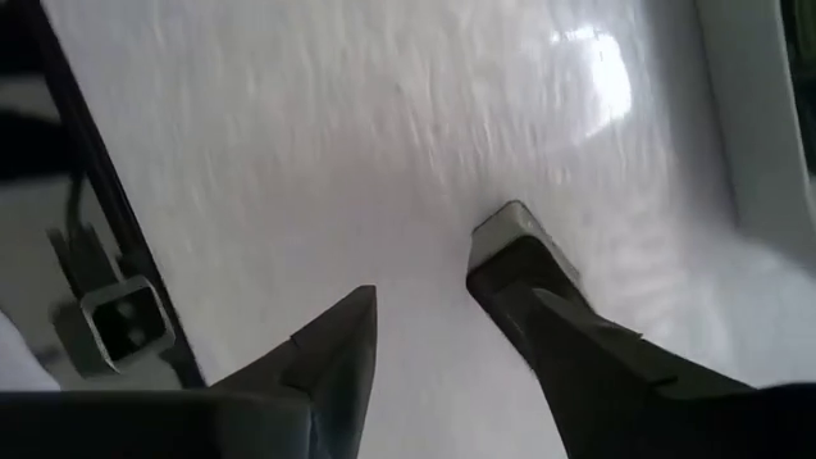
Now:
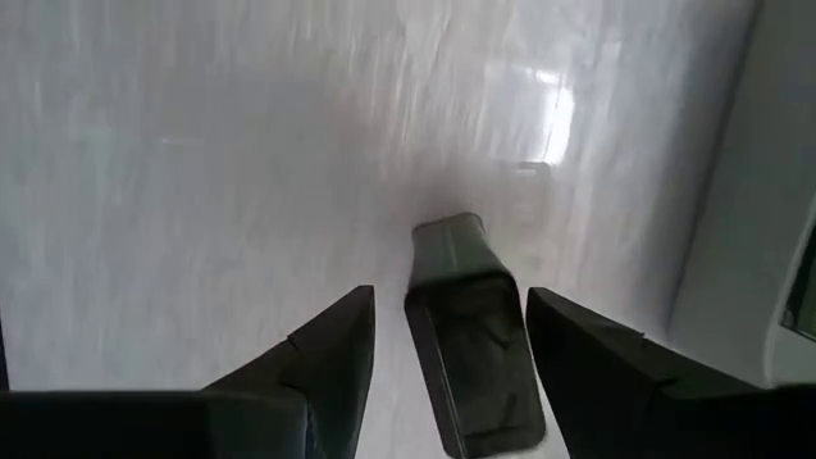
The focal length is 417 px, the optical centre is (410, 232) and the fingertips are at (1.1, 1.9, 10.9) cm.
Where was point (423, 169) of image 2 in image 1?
[461, 183]
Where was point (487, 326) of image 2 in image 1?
[530, 279]
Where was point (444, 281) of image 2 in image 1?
[485, 261]
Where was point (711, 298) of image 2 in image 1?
[759, 182]
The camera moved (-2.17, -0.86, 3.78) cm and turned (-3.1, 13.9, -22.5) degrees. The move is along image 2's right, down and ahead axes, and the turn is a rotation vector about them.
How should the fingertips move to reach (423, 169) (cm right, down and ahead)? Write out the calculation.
In image 1: (461, 183)
Lens distortion: small
Without the rotation = (461, 183) rotated by (3.1, -13.9, 22.5) degrees = (381, 164)
Shift in x = 381 - 423 = -42 px
Pixels from centre = 381 - 410 = -29 px
Depth = (focal length · move right - pixels from centre · move ahead) / shift = (417 · (-2.17) - (-29) · 3.78) / (-42) = (-904.89 - (-109.62)) / (-42) = -795.27 / (-42) = 18.9 cm
Right of the camera = (x - centre x) · depth / focal length = (423 - 410) · 18.9 / 417 = 0.6 cm
Down from the camera = (y - centre y) · depth / focal length = (169 - 232) · 18.9 / 417 = -2.9 cm
Offset = (right, down, depth) - fingertips = (0.6, -2.9, 18.9) - (1.1, 1.9, 10.9) = (-0.5, -4.8, 8.0) cm
Between the fingers? no
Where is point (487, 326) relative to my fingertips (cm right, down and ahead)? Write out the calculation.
In image 1: (530, 279)
Lens distortion: small
Without the rotation = (530, 279) rotated by (3.1, -13.9, 22.5) degrees = (406, 277)
Shift in x = 406 - 487 = -81 px
Pixels from centre = 406 - 410 = -4 px
Depth = (focal length · move right - pixels from centre · move ahead) / shift = (417 · (-2.17) - (-4) · 3.78) / (-81) = (-904.89 - (-15.12)) / (-81) = -889.77 / (-81) = 11.0 cm
Right of the camera = (x - centre x) · depth / focal length = (487 - 410) · 11.0 / 417 = 2.0 cm
Down from the camera = (y - centre y) · depth / focal length = (326 - 232) · 11.0 / 417 = 2.5 cm
Offset = (right, down, depth) - fingertips = (2.0, 2.5, 11.0) - (1.1, 1.9, 10.9) = (0.9, 0.6, 0.1) cm
Between the fingers? yes
